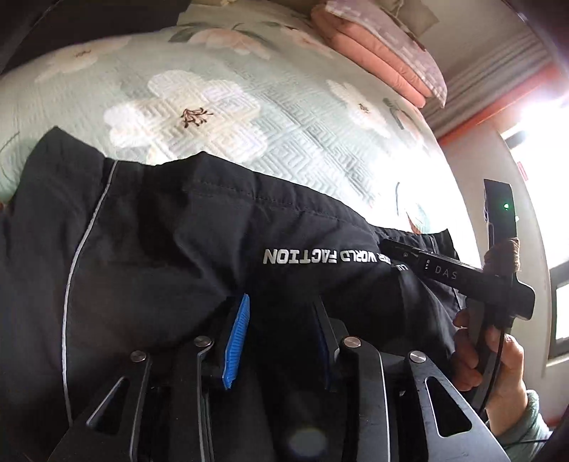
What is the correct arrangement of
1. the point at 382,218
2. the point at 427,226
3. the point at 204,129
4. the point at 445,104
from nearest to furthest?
the point at 204,129, the point at 382,218, the point at 427,226, the point at 445,104

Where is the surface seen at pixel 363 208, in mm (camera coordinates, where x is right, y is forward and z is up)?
(115, 288, 49)

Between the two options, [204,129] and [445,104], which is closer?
[204,129]

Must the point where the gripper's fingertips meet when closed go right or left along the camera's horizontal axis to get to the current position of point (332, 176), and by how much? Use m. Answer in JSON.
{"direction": "right", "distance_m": 0.069}

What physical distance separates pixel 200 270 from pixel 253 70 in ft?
1.158

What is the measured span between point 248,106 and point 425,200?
0.424 metres

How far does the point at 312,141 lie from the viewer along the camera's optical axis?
0.285 meters

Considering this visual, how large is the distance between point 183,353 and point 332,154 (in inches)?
12.08

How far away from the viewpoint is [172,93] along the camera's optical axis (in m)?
0.204

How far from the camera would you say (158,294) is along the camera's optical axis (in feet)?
0.335

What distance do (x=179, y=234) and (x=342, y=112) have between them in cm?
39.3

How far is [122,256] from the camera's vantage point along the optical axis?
100 mm

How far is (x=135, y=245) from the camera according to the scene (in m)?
0.106

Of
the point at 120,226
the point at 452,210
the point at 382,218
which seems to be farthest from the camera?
the point at 452,210

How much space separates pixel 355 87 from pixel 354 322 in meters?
0.595

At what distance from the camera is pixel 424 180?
18.22 inches

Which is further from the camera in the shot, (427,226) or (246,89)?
(427,226)

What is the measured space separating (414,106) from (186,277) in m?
1.188

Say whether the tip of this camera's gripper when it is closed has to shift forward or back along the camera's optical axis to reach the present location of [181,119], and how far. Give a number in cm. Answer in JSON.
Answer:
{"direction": "forward", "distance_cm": 6.9}

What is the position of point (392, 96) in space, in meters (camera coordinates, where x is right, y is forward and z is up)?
(0.426, 0.623, 0.561)

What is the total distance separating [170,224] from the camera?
0.111 meters

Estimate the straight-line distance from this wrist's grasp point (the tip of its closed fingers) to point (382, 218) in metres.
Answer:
0.243

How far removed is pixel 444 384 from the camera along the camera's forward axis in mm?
44

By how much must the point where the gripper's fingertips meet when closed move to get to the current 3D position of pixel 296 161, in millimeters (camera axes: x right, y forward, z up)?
(19, 124, 134)

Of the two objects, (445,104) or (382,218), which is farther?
(445,104)

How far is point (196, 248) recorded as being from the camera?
0.118m

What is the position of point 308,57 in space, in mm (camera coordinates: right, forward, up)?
(72, 410, 474)
